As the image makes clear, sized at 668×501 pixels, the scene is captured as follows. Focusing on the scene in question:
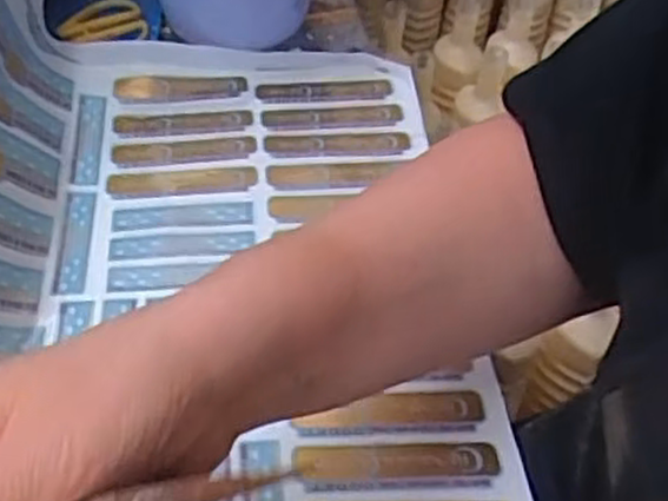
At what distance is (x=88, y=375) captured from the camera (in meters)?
0.257

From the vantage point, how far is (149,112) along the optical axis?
59.0 centimetres

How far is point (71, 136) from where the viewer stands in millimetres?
561

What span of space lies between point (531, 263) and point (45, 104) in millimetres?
340

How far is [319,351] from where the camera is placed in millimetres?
309

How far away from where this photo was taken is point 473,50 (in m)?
1.283

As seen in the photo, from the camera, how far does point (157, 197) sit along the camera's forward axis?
21.03 inches

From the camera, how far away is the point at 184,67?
62.1 centimetres

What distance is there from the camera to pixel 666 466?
303 mm

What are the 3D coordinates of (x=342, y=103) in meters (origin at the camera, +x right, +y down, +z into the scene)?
(0.003, -0.100, 0.608)

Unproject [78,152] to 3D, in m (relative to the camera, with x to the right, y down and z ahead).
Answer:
(-0.166, -0.063, 0.557)

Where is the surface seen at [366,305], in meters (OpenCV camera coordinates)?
(0.010, 0.019, 0.321)

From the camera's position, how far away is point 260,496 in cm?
40.3
